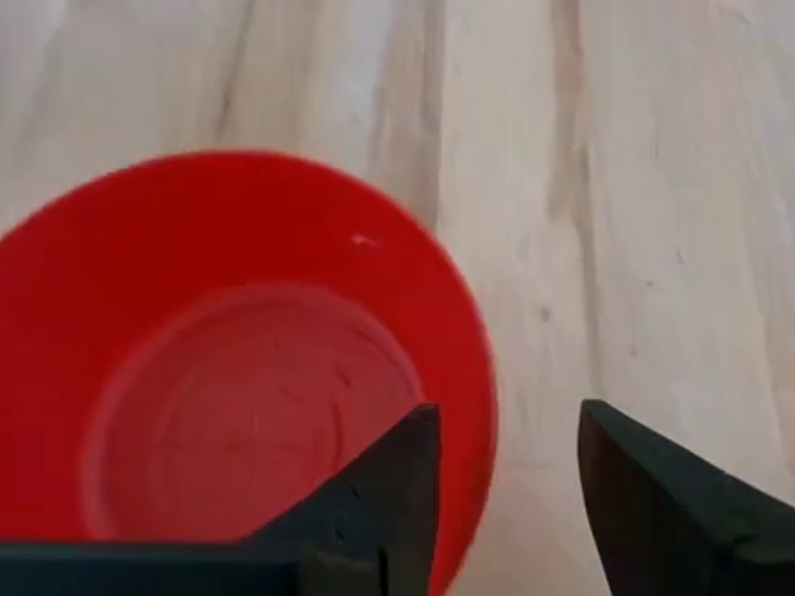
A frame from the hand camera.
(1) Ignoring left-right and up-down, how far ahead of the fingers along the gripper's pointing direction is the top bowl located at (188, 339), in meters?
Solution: 0.055 metres.
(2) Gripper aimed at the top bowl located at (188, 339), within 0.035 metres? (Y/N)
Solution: N.
